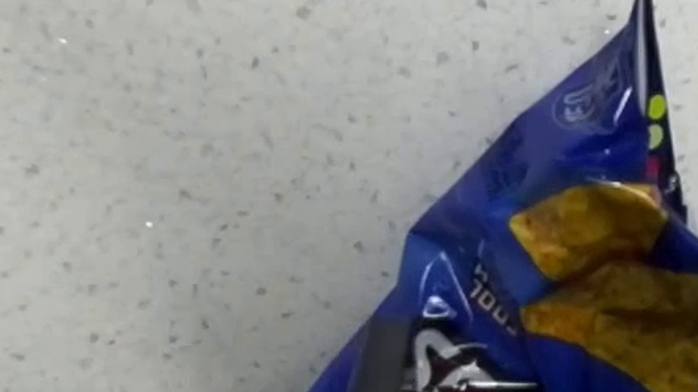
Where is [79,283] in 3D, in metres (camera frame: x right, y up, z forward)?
(-0.067, -0.022, 0.255)

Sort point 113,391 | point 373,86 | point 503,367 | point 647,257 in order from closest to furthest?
point 647,257, point 503,367, point 373,86, point 113,391

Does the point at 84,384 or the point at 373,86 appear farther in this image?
the point at 84,384

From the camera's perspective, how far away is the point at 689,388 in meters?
0.197

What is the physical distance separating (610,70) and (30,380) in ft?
0.556

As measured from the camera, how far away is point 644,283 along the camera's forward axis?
0.617 feet

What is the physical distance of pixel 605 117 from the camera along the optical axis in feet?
0.612

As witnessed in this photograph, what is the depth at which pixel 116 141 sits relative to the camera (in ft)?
0.801

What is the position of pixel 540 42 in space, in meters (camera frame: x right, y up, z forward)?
(0.045, 0.036, 0.225)

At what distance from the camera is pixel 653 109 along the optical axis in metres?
0.191

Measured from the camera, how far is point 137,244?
250 millimetres

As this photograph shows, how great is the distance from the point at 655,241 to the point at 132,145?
12.9 cm

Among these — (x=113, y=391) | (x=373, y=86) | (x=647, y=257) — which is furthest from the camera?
(x=113, y=391)

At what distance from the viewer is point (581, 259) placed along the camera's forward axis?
7.35 inches

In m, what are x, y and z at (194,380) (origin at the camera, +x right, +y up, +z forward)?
(-0.040, -0.048, 0.258)

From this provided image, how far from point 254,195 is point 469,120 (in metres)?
0.056

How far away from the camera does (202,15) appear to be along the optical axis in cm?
23.4

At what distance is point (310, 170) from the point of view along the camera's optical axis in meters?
0.240

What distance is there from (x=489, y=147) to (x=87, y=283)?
0.109 meters

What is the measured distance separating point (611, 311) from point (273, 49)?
0.101 m

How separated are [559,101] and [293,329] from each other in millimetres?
94

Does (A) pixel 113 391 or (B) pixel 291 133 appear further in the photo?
(A) pixel 113 391

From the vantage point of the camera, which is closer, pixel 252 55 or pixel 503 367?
pixel 503 367
